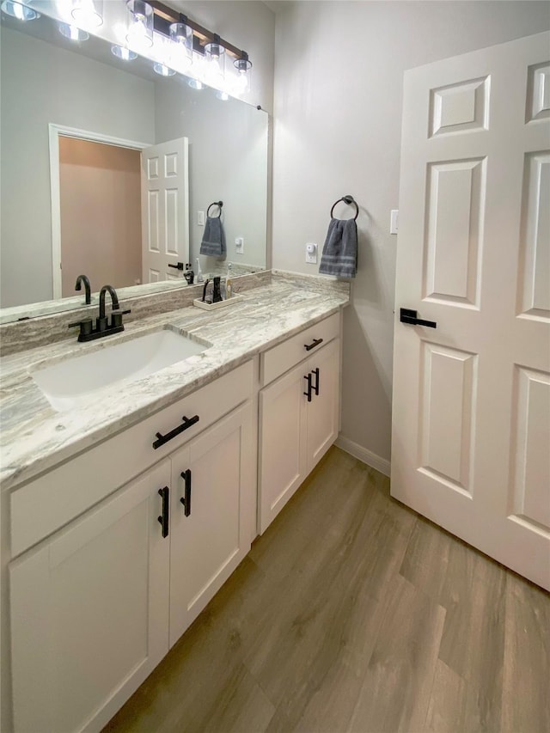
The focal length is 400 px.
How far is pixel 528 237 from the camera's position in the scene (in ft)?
4.52

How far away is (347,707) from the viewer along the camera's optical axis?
1.14 metres

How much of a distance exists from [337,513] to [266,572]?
0.48m

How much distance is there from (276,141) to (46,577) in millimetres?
2397

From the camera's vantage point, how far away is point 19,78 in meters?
1.23

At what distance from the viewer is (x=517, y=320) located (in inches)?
56.6

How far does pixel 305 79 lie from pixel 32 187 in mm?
1603

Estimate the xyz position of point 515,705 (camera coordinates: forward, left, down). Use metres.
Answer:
(1.14, -0.69, 0.97)

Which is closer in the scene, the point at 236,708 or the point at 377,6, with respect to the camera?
the point at 236,708

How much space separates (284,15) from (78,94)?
146 centimetres

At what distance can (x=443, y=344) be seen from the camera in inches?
65.5

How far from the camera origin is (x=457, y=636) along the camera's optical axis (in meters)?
1.34

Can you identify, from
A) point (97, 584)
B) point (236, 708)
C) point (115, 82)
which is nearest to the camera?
point (97, 584)

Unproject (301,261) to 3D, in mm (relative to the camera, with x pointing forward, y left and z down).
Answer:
(2365, -156, -624)

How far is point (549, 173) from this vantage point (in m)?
1.31

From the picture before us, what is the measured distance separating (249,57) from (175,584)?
2.46m

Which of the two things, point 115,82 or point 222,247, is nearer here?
point 115,82

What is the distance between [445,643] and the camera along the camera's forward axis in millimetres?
1314

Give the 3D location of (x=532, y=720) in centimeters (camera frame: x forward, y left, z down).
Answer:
(111, -72, 98)

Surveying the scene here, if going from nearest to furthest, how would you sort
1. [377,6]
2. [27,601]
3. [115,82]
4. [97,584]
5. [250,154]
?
[27,601], [97,584], [115,82], [377,6], [250,154]

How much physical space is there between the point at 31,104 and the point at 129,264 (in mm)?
585

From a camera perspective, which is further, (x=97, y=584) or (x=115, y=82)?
(x=115, y=82)

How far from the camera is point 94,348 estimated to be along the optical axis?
134 cm
